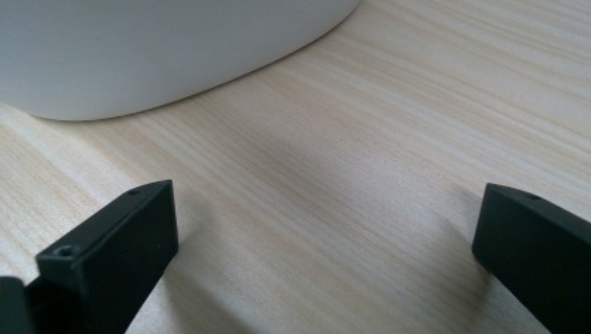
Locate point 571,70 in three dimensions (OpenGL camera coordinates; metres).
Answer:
(0.121, 0.042, -0.135)

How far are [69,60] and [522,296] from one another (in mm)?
140

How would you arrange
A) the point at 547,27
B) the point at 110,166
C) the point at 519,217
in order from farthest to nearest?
the point at 547,27 → the point at 110,166 → the point at 519,217

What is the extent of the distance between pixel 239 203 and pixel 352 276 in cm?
4.5

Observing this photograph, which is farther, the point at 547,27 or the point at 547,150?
the point at 547,27

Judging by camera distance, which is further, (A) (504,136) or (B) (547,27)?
(B) (547,27)

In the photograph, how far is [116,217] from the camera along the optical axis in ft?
0.21

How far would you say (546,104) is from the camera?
0.13 metres

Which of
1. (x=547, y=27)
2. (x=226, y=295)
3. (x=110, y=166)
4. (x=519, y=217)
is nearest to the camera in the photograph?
(x=519, y=217)

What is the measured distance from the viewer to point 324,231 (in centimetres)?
10.3

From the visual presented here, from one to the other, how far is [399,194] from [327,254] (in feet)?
0.11

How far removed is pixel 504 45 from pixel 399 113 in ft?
0.22

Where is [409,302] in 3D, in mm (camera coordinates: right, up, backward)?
(35, -41, -94)

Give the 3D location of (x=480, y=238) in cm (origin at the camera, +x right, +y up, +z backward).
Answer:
(5.3, -2.1, -8.8)

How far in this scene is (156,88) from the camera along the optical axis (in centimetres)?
11.4

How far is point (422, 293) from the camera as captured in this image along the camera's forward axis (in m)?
0.10

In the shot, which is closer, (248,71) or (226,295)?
(226,295)

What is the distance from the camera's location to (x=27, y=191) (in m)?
0.11

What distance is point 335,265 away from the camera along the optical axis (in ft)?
0.32

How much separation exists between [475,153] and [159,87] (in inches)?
4.82

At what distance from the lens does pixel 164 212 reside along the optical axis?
79mm

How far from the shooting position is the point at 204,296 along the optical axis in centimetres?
9.4

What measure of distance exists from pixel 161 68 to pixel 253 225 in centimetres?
6.5
